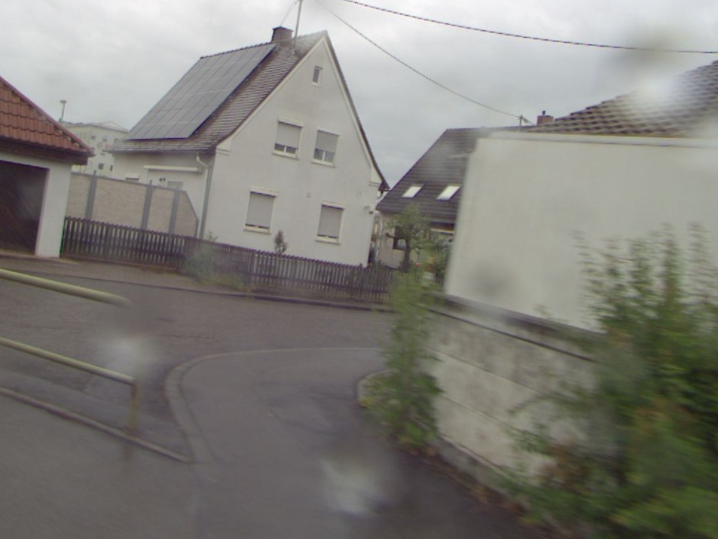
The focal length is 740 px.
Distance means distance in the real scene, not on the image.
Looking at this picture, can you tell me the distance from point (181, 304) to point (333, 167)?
48.0 feet

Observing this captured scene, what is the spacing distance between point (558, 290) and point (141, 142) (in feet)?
86.8

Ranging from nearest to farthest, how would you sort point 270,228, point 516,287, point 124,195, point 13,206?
point 516,287 → point 13,206 → point 124,195 → point 270,228

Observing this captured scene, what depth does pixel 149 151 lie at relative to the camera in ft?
90.2

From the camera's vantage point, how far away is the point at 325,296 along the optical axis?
21053mm

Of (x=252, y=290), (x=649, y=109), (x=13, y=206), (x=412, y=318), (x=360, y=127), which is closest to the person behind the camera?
(x=412, y=318)

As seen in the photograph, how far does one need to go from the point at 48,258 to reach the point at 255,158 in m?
9.32

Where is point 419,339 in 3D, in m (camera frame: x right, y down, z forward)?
(0.41, 0.47, 5.42)

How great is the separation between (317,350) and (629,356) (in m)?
7.75

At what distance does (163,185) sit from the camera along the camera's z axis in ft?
89.2

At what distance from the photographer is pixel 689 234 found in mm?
5085

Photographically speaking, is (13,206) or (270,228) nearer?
(13,206)

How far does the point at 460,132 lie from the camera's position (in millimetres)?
50131

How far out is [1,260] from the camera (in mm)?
16292

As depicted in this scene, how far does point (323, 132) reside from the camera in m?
27.1

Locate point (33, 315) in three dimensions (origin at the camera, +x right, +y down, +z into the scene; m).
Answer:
(-4.25, 0.59, 9.34)

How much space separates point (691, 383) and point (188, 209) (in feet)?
73.1

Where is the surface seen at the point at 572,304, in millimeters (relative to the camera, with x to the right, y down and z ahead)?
(1524, 242, 5672)

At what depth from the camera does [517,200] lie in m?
6.15

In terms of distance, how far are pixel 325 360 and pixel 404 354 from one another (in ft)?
14.0

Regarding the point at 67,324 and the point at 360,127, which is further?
the point at 360,127

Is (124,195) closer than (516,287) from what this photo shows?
No

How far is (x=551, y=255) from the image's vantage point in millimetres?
5854
